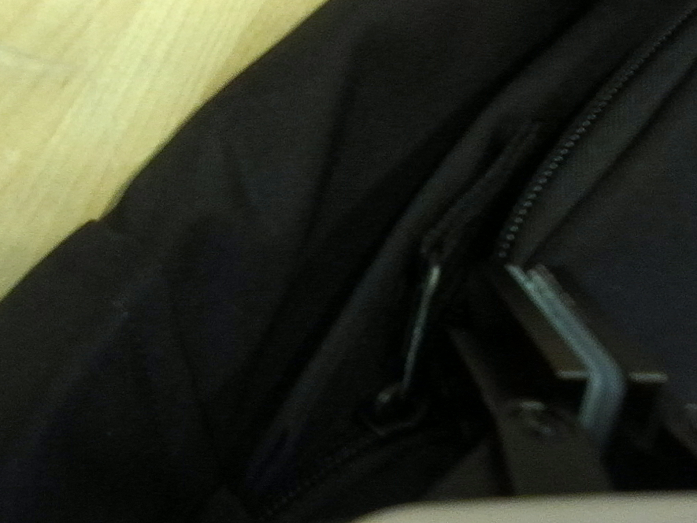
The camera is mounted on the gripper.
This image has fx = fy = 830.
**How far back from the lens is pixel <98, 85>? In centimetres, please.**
~16.1 centimetres

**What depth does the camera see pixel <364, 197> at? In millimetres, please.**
~204 millimetres

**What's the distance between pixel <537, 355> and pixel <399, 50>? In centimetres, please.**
~9.9 centimetres

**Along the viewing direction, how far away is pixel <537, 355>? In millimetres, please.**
~132 millimetres

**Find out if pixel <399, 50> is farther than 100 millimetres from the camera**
yes

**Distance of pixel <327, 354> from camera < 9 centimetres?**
no

